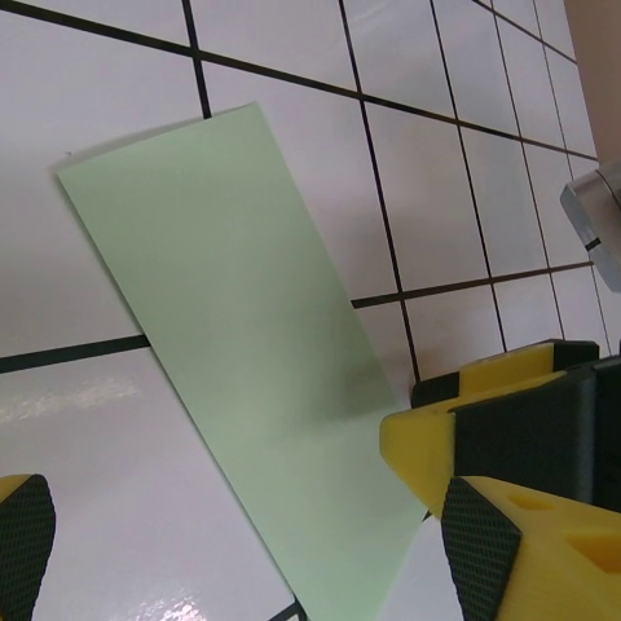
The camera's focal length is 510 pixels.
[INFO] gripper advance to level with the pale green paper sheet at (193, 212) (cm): 10.2
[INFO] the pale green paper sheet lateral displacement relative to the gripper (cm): 1.8 to the left
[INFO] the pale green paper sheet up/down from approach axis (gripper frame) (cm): 2.5 up
